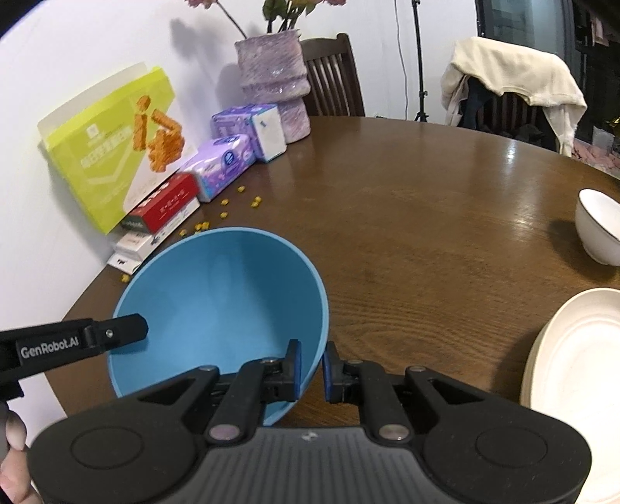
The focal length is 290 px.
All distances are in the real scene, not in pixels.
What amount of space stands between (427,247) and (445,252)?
2.1 cm

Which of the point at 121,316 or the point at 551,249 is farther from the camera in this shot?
the point at 551,249

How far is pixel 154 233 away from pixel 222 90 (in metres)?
0.36

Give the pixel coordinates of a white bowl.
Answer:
(598, 228)

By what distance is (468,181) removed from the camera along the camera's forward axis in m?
0.37

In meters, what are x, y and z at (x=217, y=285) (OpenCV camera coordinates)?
(-0.071, 0.005, 0.210)

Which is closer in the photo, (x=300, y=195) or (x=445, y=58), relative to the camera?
(x=300, y=195)

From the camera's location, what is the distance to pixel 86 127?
0.24m

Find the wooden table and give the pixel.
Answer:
[426,232]

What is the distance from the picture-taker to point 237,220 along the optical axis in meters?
0.38

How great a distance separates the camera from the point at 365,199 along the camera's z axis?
36.3 centimetres

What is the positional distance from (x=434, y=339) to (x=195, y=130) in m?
0.53

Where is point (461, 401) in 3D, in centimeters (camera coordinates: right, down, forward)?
(4.3, 3.5, 6.9)

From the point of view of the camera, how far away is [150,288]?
18.3 cm

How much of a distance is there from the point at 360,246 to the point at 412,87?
5.023ft

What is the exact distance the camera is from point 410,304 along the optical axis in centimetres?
24.5

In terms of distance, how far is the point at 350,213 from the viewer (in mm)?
348

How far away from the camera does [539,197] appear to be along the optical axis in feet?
1.06

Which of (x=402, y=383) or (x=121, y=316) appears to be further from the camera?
(x=121, y=316)
